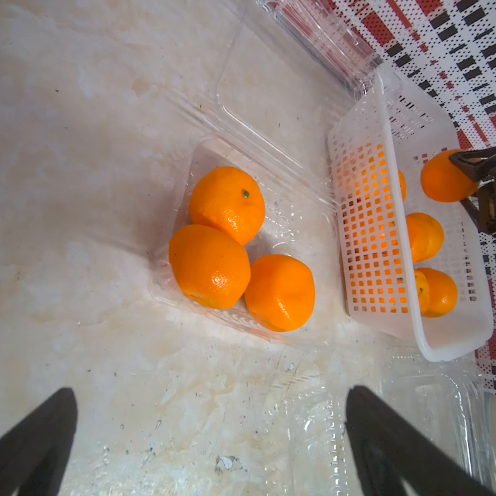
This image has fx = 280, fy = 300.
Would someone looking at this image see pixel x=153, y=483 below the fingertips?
Yes.
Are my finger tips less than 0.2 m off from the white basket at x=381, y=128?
no
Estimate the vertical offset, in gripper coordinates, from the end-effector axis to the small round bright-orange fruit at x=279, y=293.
Go 0.070 m down.
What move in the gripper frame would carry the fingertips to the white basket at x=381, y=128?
It's 0.209 m right, 0.053 m up and 0.303 m forward.
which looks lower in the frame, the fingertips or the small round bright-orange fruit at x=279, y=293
The fingertips are lower in the frame.
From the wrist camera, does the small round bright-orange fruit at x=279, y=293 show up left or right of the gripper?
Going by the photo, right.
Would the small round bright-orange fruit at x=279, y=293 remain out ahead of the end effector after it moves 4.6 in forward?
yes
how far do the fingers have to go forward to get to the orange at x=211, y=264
It's 0.126 m.
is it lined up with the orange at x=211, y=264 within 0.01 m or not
no
